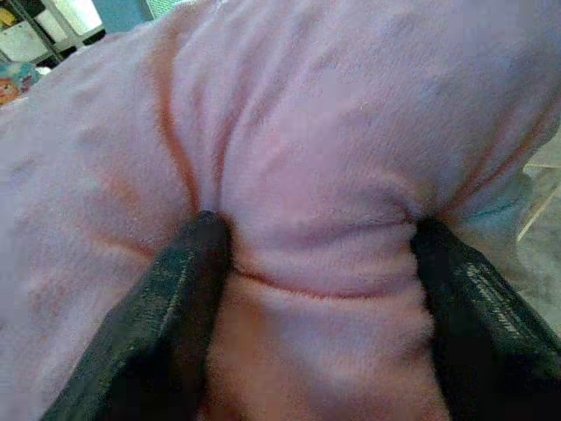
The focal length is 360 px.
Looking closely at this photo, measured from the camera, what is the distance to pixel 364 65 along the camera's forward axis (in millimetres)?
81

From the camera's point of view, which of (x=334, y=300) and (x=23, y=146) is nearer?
(x=334, y=300)

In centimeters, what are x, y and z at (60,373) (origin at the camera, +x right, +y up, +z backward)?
(-4.7, -3.6, -7.7)

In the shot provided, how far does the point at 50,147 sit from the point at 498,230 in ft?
0.425

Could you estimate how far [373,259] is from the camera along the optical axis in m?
0.077

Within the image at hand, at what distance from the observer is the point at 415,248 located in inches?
3.34

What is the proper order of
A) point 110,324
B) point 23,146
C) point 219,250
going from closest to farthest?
point 110,324 < point 219,250 < point 23,146

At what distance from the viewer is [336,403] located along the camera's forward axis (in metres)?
0.070

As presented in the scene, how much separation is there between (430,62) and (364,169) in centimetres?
2.8

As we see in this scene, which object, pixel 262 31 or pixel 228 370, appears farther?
pixel 262 31

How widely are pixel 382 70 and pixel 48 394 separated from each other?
0.101 metres

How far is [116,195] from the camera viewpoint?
0.307ft

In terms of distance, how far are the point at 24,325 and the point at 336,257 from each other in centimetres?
7.4

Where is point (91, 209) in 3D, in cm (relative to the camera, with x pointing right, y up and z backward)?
(-4.8, 0.0, -9.1)

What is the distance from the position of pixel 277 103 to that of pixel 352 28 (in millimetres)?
25

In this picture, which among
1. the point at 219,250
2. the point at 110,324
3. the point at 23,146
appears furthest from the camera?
the point at 23,146

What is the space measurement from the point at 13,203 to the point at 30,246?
0.67 inches

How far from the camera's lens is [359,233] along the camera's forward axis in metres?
0.078

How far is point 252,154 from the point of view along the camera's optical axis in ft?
0.304

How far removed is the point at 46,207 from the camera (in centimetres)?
9.2

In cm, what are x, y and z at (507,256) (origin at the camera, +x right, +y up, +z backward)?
(6.4, -1.4, -9.9)

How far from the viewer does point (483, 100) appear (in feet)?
0.258
